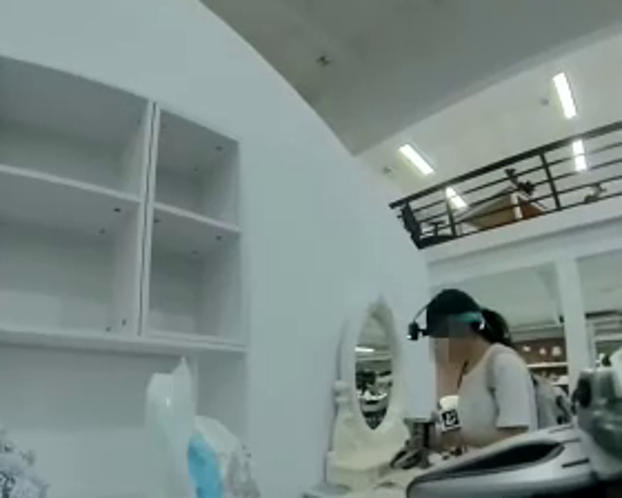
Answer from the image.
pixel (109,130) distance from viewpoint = 0.852 m
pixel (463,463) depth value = 0.181 m
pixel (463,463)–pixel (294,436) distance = 1.106 m
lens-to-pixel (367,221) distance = 1.982 m
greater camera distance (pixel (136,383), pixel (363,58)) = pixel (363,58)
